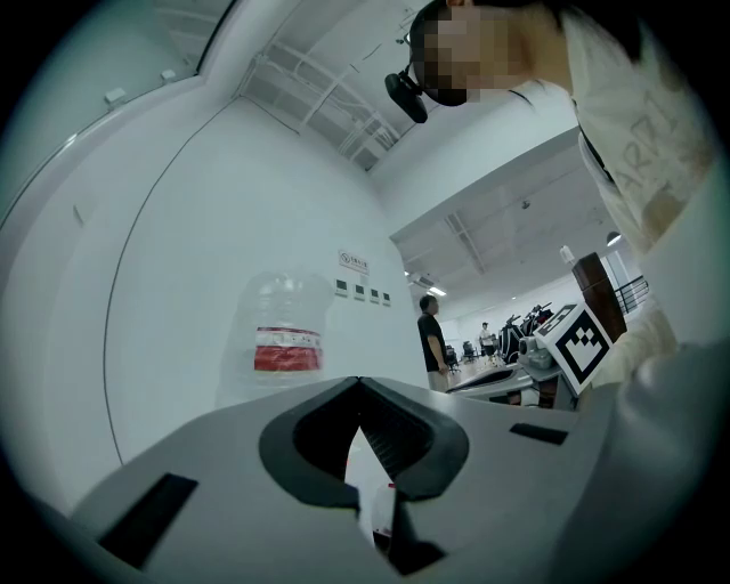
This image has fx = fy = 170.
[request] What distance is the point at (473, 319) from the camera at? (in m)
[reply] Roughly 5.61 meters
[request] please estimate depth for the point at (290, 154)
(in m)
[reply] Roughly 1.11 meters
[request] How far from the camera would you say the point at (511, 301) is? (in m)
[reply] Roughly 4.83 meters
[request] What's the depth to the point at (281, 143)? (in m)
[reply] Roughly 1.08 meters
